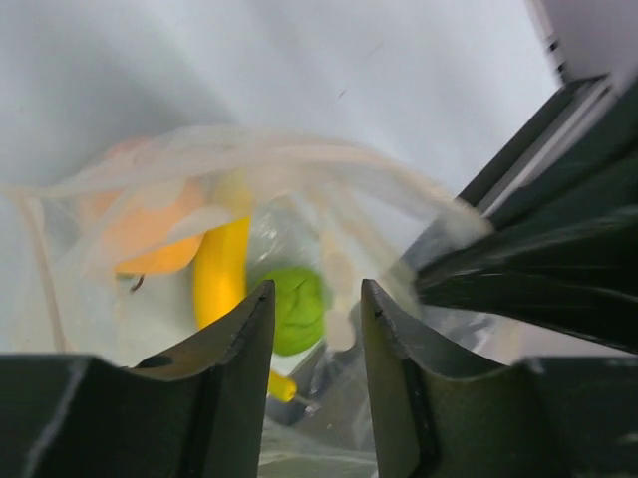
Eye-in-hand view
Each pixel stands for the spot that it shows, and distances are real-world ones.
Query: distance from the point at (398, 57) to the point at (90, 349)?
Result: approx. 36.1 cm
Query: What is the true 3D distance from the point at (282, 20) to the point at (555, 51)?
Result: approx. 38.2 cm
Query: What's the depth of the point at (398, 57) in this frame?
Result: approx. 37.0 cm
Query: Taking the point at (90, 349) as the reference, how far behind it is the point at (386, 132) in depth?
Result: approx. 9.0 cm
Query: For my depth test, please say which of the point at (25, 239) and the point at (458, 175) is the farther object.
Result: the point at (458, 175)
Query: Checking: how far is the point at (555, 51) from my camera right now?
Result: approx. 49.6 cm
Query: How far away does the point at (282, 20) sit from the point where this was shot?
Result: approx. 31.7 cm
